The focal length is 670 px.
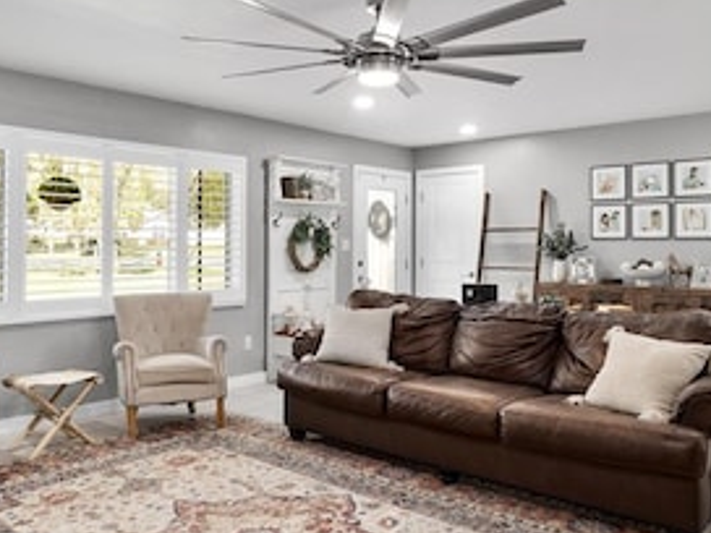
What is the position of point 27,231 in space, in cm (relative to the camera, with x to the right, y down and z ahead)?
(-237, -26, 462)

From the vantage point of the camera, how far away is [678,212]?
661 cm

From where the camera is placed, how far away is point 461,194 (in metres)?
8.12

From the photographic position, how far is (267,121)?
20.9 feet

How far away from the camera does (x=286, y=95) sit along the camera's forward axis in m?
5.41

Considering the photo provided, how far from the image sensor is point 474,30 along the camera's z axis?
271cm

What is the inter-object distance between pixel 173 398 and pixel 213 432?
37 cm

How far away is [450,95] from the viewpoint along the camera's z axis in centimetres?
554

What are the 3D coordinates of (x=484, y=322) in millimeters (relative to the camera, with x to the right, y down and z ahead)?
(815, 357, 4460)

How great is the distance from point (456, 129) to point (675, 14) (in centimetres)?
351

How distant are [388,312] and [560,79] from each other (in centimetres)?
216

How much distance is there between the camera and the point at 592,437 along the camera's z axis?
329 cm

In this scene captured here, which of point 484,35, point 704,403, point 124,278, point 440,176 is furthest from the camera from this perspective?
point 440,176

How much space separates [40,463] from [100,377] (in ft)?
2.81

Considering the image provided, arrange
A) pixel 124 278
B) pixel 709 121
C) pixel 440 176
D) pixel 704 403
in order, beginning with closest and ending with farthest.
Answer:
pixel 704 403
pixel 124 278
pixel 709 121
pixel 440 176

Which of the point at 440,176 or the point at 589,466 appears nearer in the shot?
the point at 589,466

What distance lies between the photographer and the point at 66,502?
3308 mm

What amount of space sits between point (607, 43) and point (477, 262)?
403 centimetres

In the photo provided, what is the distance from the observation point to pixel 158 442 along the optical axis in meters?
4.36

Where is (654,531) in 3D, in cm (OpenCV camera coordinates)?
(137, 123, 329)

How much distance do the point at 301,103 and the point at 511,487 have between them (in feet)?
11.5

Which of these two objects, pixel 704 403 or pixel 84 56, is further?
pixel 84 56

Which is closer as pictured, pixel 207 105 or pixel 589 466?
pixel 589 466
